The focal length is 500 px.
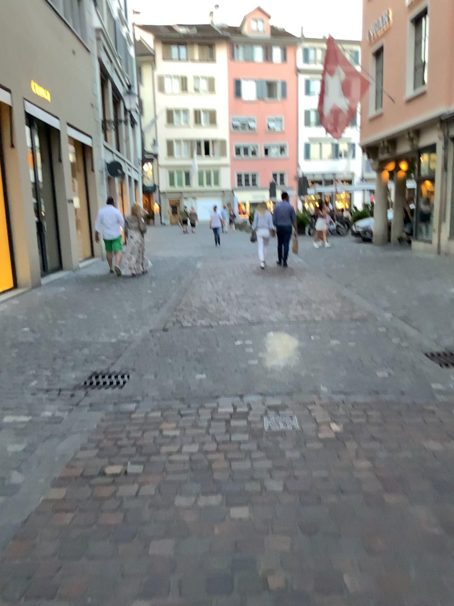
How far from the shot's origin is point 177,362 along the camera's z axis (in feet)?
14.9

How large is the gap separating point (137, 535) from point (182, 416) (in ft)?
4.18

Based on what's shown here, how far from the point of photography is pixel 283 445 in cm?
285

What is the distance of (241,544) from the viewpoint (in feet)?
6.53

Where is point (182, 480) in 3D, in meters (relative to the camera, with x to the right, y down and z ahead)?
(-0.22, 0.92, 2.50)

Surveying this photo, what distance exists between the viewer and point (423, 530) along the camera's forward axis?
6.72 ft

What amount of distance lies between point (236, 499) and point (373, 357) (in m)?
2.48

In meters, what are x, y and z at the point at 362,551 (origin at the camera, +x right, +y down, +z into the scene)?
(0.52, 0.98, 1.92)

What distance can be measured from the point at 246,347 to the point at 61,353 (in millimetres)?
1820

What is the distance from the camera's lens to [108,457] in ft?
9.23

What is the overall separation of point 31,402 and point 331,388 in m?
2.24

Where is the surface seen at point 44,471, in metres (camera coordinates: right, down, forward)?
(-0.98, 0.94, 2.71)

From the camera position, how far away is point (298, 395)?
144 inches

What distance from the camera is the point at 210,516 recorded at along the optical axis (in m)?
2.19

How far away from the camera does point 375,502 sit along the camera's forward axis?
2.25 metres

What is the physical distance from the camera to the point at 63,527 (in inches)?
85.7

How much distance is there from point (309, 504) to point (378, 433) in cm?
89
